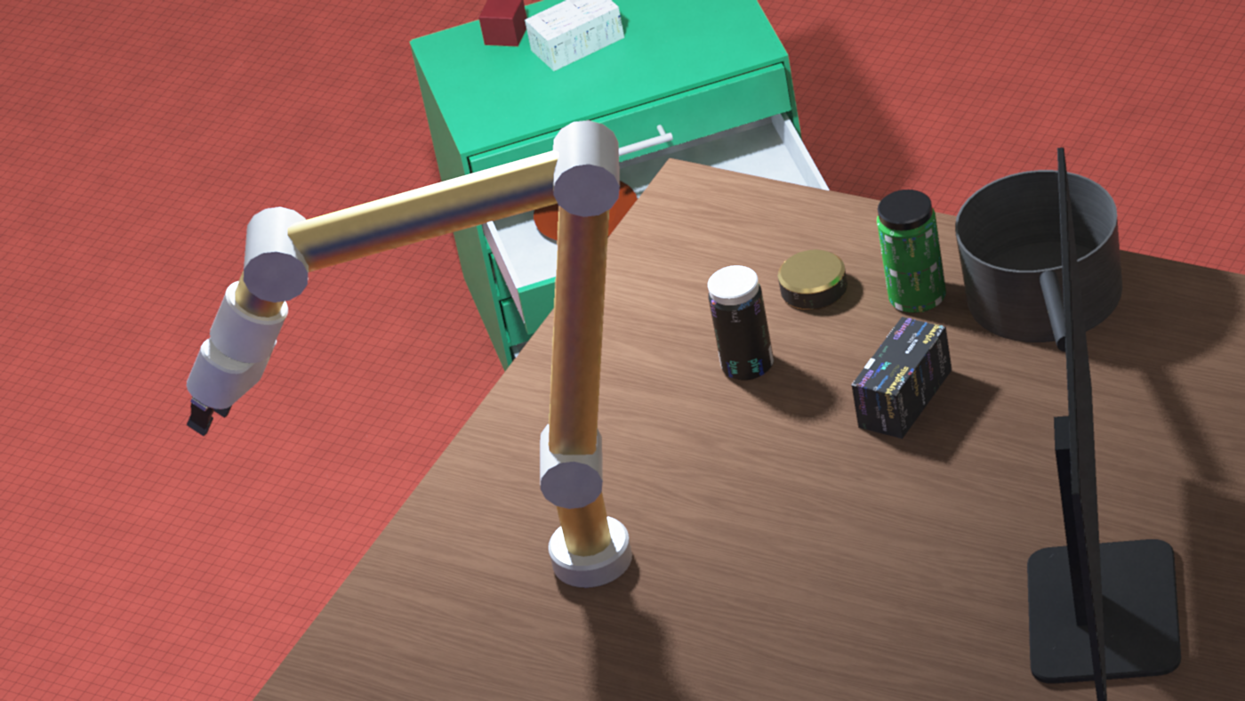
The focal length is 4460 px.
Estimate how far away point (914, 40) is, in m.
7.448
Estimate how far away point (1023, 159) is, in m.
7.157
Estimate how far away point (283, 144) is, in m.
7.500
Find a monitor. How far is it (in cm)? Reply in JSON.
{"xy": [1110, 569], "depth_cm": 514.1}
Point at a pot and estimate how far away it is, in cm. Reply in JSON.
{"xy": [1029, 254], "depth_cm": 560.9}
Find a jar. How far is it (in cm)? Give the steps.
Location: (911, 251)
Opposite edges: (902, 189), (919, 312)
Size in the image = √((919 − 902)² + (312 − 189)²) = 124 px
Real size ≈ 15.9 cm
Distance = focal length × real size ÷ size in the image = 4460 × 15.9 ÷ 124 = 571.9 cm
